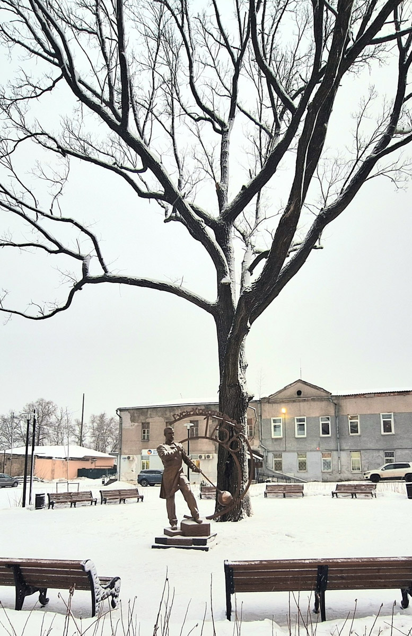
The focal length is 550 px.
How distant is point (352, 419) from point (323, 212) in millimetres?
24811

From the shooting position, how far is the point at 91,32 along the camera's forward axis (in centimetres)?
1570

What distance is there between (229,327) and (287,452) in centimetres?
2320

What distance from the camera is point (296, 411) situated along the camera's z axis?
38250 mm

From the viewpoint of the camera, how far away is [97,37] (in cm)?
1568

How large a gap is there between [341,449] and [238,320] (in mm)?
24655

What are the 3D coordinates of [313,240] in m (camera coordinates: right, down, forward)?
(2.91, -2.10, 14.81)

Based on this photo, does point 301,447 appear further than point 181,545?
Yes

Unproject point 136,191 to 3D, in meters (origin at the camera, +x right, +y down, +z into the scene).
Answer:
(-2.26, -4.11, 17.84)

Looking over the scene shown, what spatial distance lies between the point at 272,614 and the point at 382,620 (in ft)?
4.31

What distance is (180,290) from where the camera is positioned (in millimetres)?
17141

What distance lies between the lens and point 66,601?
24.1 ft

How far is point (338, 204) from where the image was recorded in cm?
1462

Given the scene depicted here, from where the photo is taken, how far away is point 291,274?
49.8ft

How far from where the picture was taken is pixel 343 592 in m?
7.61

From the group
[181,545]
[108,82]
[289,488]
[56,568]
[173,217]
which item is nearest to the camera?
[56,568]

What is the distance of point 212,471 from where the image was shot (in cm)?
3906

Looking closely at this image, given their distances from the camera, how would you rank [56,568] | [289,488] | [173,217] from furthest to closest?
[289,488], [173,217], [56,568]

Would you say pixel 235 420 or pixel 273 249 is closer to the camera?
pixel 273 249

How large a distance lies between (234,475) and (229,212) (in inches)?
322

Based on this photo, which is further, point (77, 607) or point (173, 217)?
point (173, 217)

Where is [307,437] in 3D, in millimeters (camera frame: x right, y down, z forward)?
(6901, 8148, 37375)

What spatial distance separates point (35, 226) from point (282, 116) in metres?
8.67
